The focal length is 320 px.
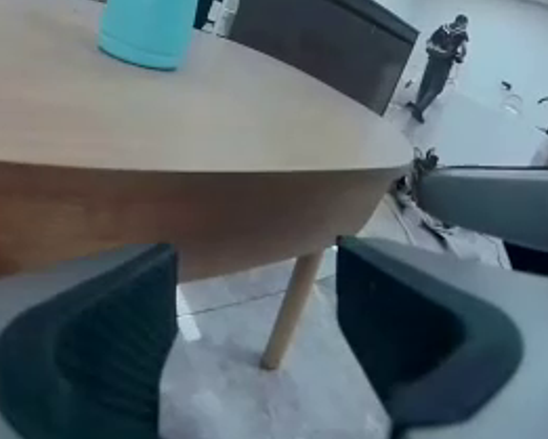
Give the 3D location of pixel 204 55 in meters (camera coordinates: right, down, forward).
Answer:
(-0.088, -0.198, 0.349)

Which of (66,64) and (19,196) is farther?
(66,64)

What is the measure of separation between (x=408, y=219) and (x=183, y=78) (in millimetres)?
1211

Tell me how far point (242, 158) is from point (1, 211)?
11.6 centimetres

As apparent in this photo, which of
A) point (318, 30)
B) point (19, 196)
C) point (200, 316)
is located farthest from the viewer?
point (318, 30)

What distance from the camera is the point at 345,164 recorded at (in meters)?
0.220

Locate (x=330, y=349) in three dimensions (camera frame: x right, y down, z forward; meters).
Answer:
(0.112, 0.266, 0.671)

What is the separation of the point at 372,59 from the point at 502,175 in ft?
4.306

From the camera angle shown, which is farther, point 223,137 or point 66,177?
point 223,137

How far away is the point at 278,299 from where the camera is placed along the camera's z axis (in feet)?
2.360

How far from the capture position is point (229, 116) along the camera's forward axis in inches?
8.27

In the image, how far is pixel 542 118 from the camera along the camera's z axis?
12.532ft

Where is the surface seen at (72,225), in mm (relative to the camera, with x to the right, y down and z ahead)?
(-88, 8, 131)

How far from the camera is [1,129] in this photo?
97mm

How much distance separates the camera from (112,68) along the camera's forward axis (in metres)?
0.193

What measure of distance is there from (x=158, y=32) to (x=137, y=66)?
33 millimetres

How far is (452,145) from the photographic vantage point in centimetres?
208.5

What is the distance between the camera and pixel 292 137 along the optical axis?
22.5 centimetres

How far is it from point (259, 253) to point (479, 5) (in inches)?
236.95

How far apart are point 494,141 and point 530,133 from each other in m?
0.240

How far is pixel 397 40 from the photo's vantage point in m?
1.229

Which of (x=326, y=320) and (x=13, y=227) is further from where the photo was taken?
(x=326, y=320)

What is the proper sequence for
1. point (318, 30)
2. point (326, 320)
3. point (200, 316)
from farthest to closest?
1. point (318, 30)
2. point (326, 320)
3. point (200, 316)
